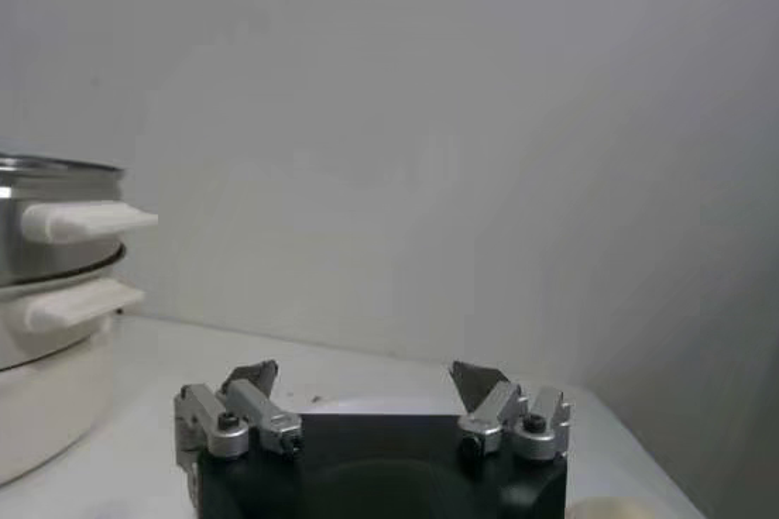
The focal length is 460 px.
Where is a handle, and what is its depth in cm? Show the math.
Location: (64, 222)
Opposite edges: (20, 222), (155, 222)
Apparent span = 155 − 20 = 135 px
Physical span ≈ 8.9 cm
Depth = focal length × physical span / apparent span = 460 × 8.9 / 135 = 30.3 cm
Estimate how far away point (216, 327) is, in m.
0.666
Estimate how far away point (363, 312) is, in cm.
63.4
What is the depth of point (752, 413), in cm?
59.5
